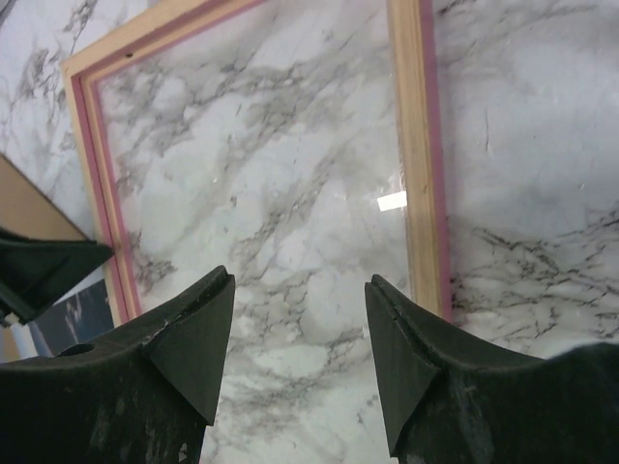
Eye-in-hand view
Q: From the camera's point of view, is the surface at column 104, row 234 or the surface at column 531, row 287 farther away?
Options: the surface at column 104, row 234 | the surface at column 531, row 287
A: the surface at column 104, row 234
Q: Looking at this photo, what's the depth of the surface at column 111, row 101?
Options: 13.7 inches | 8.6 inches
A: 13.7 inches
Q: What is the distance between the camera and the surface at column 370, row 285?
Options: 3.0 inches | 5.4 inches | 9.8 inches
A: 5.4 inches
Q: Okay, how far behind the surface at column 316, row 391 does the surface at column 33, row 249 sit?
Options: 1.2 inches | 2.0 inches
A: 2.0 inches
